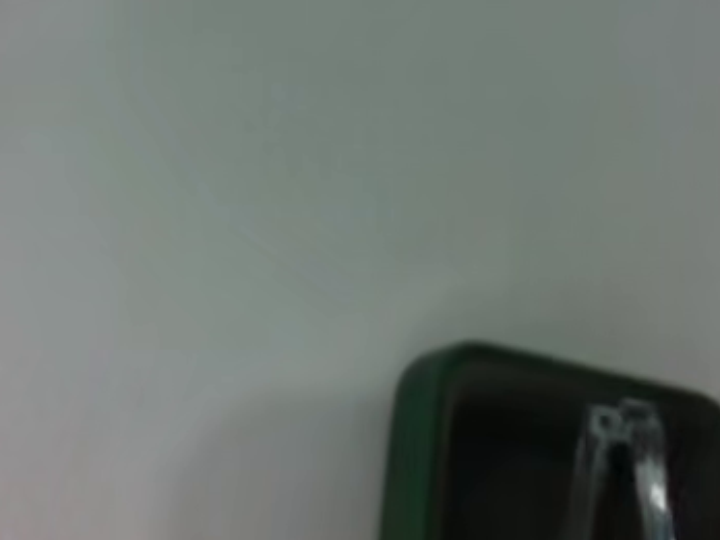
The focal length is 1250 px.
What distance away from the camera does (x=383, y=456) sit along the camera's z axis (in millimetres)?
214

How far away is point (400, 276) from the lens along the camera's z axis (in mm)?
221

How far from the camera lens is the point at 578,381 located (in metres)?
0.21

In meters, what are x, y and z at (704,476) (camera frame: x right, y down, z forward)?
(0.060, 0.036, 0.220)

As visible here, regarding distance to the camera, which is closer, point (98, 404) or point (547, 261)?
point (98, 404)

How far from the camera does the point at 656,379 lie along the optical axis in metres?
0.24

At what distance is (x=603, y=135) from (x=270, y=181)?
0.07 metres

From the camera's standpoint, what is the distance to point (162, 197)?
0.675 ft

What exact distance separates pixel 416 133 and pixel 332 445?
2.32 inches

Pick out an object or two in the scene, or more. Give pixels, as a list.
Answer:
- case [406, 518]
- clear glasses [654, 503]

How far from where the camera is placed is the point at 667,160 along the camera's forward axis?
0.25 meters

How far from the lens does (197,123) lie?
0.21m

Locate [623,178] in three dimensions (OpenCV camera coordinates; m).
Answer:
(0.052, -0.018, 0.246)

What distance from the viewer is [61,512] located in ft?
0.62

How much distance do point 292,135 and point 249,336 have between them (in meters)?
0.04

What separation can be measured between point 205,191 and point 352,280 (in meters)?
0.03

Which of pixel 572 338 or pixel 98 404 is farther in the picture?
pixel 572 338
